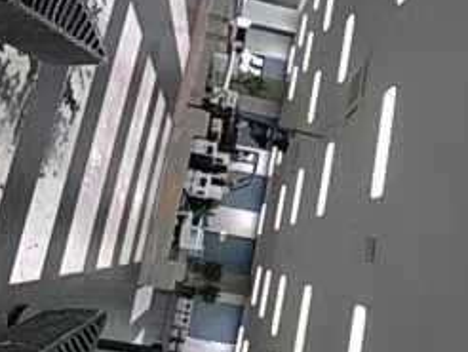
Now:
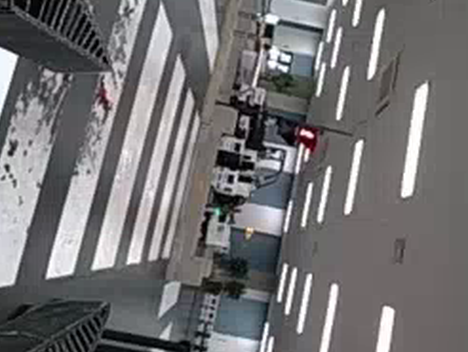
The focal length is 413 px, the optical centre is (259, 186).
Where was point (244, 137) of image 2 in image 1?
[216, 140]
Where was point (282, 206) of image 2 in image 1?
[256, 209]
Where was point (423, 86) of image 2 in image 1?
[391, 90]
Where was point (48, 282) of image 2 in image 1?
[12, 288]
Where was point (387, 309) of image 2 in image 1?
[359, 307]
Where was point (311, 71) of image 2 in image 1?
[283, 74]
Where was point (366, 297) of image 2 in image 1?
[339, 297]
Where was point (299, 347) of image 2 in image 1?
[274, 349]
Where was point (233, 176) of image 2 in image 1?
[205, 178]
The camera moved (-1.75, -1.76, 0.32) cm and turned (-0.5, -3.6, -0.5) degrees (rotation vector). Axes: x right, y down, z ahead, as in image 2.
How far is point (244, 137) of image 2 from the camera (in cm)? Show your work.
In image 1: (216, 140)
Lens distortion: small
Without the rotation = (216, 140) rotated by (0.5, 3.6, 0.5) degrees = (242, 136)
Disparity in x = 242 - 244 = -2 px, too small to triangulate
Depth ~ 948.2 cm
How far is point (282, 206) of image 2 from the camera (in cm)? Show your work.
In image 1: (256, 209)
Lens distortion: small
Without the rotation = (256, 209) rotated by (0.5, 3.6, 0.5) degrees = (282, 206)
Disparity in x = 282 - 282 = 0 px, too small to triangulate
Depth ~ 1344.1 cm
